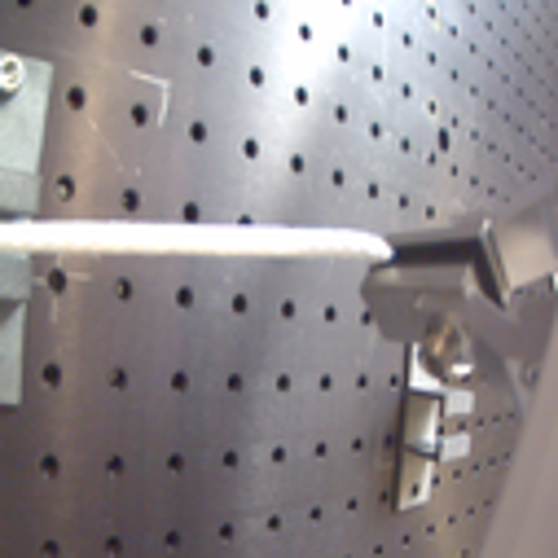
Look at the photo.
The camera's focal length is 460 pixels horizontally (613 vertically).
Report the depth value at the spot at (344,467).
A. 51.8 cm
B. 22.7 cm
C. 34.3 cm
B
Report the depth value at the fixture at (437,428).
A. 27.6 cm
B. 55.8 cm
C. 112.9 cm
A
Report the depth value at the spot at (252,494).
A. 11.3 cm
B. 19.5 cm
B
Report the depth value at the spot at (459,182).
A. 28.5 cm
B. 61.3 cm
A
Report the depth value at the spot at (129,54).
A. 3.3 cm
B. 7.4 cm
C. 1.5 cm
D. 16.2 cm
D
